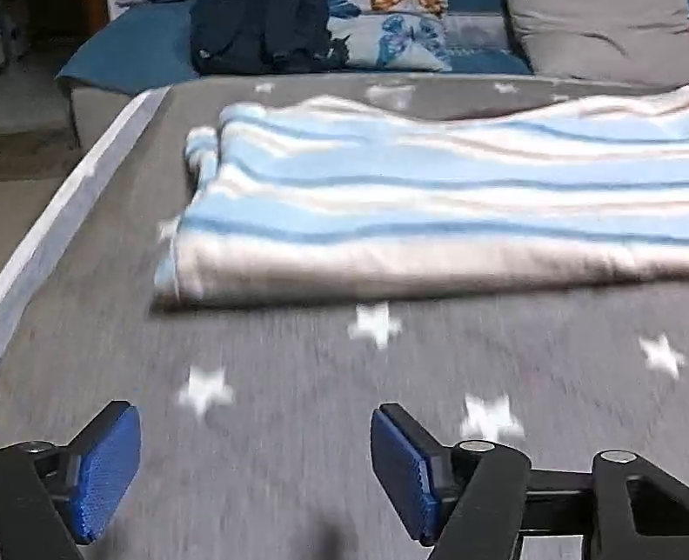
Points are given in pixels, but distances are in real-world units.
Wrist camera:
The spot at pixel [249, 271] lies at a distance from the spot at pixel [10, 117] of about 2.572 m.
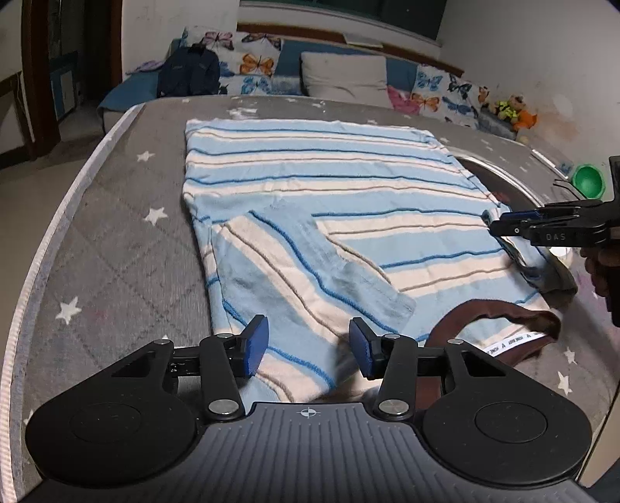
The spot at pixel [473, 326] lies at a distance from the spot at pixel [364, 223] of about 0.127 m.
